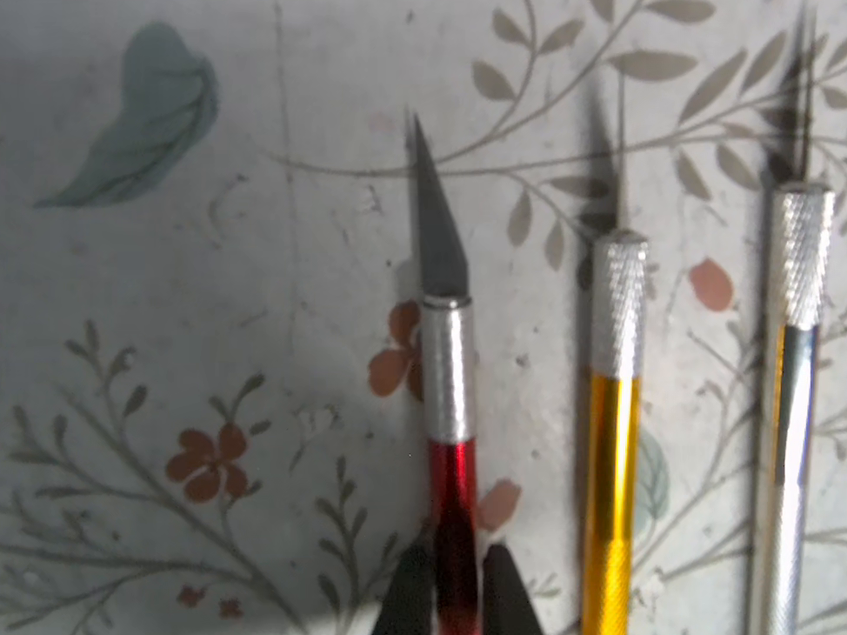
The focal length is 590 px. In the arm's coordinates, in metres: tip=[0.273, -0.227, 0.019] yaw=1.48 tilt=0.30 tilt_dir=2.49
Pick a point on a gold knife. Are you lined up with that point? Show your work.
Gold knife: at (610, 490)
Where the gripper would land: (450, 575)
Error right in the picture: about 0.025 m
Error up in the picture: about 0.014 m
Picture right, in the arm's axes = (cos(yaw), sin(yaw)) = (cos(1.48), sin(1.48)) = (0.091, 0.996)
Picture up, in the arm's axes = (-sin(yaw), cos(yaw)) = (-0.996, 0.091)
Move = error right * picture right + error up * picture up = 0.025 * (0.091, 0.996) + 0.014 * (-0.996, 0.091) = (-0.012, 0.026) m
Goal = tip + move = (0.273, -0.227) + (-0.012, 0.026) = (0.261, -0.201) m
Length of the move = sqrt((-0.012)^2 + 0.026^2) = 0.029 m
Lined up (within 0.02 m)? 0.029 >= 0.02, so no
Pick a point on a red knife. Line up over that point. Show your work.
Red knife: at (453, 490)
Where the gripper would land: (450, 575)
Error right in the picture: about 0.000 m
Error up in the picture: about 0.015 m
Picture right, in the arm's axes = (cos(yaw), sin(yaw)) = (cos(1.48), sin(1.48)) = (0.091, 0.996)
Picture up, in the arm's axes = (-sin(yaw), cos(yaw)) = (-0.996, 0.091)
Move = error right * picture right + error up * picture up = 0.000 * (0.091, 0.996) + 0.015 * (-0.996, 0.091) = (-0.015, 0.001) m
Goal = tip + move = (0.273, -0.227) + (-0.015, 0.001) = (0.258, -0.226) m
Length of the move = sqrt((-0.015)^2 + 0.001^2) = 0.015 m
Lined up to begin with (within 0.02 m)? 0.015 < 0.02, so yes
